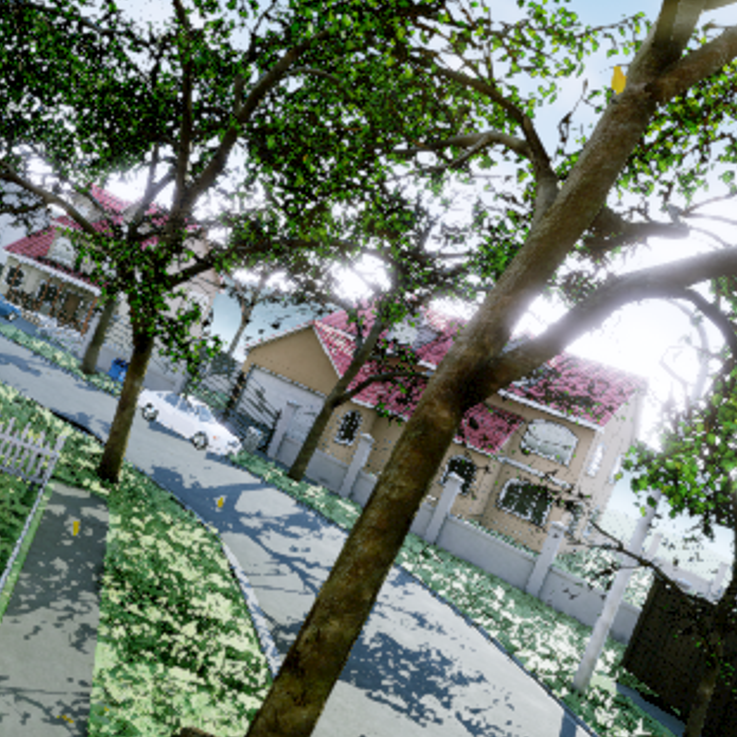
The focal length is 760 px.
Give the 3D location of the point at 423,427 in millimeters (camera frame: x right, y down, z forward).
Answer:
(450, 550, 7670)

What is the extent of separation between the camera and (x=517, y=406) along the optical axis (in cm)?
3862

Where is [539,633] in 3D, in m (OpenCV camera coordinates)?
(4.23, 6.97, 22.00)

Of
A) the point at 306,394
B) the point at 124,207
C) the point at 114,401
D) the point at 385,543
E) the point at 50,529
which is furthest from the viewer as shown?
the point at 124,207

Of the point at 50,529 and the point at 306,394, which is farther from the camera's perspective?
the point at 306,394

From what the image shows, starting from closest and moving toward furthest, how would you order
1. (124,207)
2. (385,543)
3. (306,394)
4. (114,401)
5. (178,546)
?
(385,543) → (178,546) → (114,401) → (306,394) → (124,207)

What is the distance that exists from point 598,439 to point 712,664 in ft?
74.3

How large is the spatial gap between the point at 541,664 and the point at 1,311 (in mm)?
32190

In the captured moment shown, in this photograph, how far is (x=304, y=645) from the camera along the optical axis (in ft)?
25.8

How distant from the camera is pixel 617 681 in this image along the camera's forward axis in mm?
20736

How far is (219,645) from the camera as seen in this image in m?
11.7

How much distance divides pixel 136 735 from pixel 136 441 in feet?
53.1

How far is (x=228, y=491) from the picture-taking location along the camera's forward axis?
2239cm

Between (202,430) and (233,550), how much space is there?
34.7ft

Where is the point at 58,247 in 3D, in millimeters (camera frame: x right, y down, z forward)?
(-20229, -7862, 45925)

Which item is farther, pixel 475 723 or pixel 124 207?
pixel 124 207

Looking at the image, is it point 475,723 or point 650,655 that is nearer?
point 475,723

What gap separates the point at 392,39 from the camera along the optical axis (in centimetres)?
900

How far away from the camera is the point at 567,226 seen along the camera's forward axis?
7456 mm

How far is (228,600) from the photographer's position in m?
13.6

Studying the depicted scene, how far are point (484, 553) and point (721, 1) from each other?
21.7 meters

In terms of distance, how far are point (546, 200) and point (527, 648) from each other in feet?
47.7

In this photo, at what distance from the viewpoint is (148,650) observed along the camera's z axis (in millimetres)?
10173
